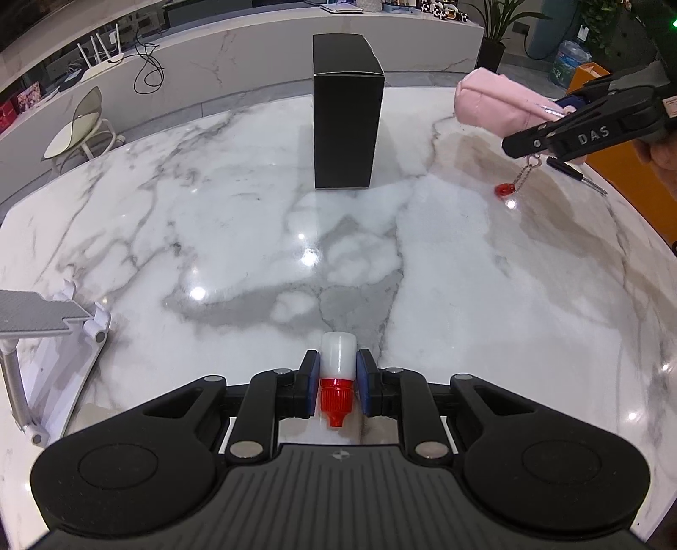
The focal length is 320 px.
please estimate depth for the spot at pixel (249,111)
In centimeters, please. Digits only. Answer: 30.7
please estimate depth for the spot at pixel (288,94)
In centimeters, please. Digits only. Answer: 108.1
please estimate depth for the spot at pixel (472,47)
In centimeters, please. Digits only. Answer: 118.9
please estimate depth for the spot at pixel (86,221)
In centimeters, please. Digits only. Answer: 22.4
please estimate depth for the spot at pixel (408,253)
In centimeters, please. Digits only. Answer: 21.4
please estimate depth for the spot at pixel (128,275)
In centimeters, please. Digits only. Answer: 19.8
